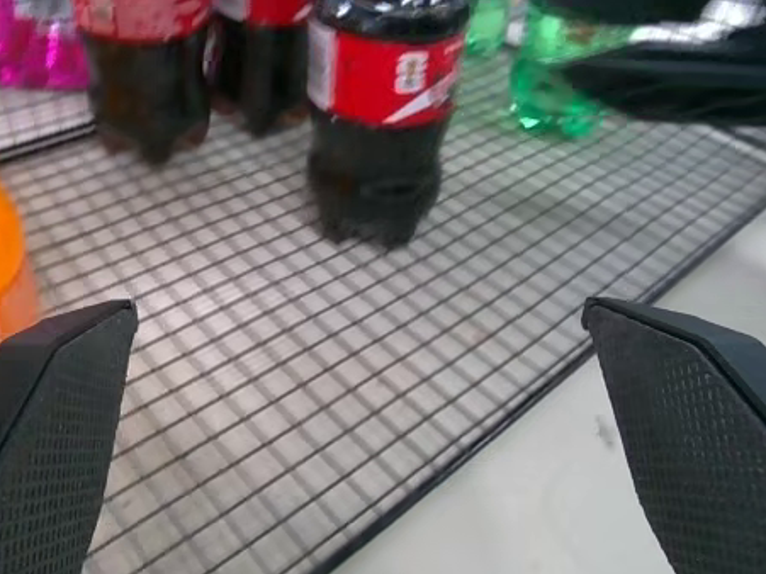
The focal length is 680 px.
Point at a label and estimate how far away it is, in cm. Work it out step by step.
Position in the image: (374, 82)
Endpoints: (309, 71), (455, 83)
Apparent span = √((455 - 309)² + (83 - 71)²) = 146 px
Real span ≈ 5.6 cm
Depth = focal length × real span / apparent span = 680 × 5.6 / 146 = 26.1 cm
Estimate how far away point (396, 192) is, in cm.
27.6
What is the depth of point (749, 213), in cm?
34.0
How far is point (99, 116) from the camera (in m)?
0.318
